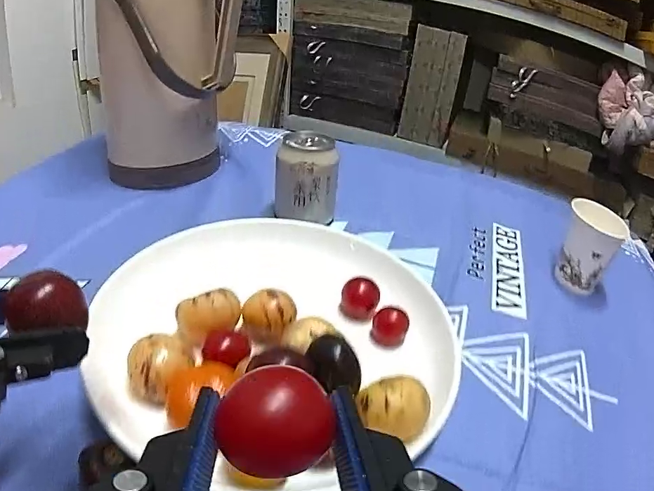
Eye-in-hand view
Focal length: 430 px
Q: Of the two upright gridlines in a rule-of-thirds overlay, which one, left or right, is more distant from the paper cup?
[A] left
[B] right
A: A
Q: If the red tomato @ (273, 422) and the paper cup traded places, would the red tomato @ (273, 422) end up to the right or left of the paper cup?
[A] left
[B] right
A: B
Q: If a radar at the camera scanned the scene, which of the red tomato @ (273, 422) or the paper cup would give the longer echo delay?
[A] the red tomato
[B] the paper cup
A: B
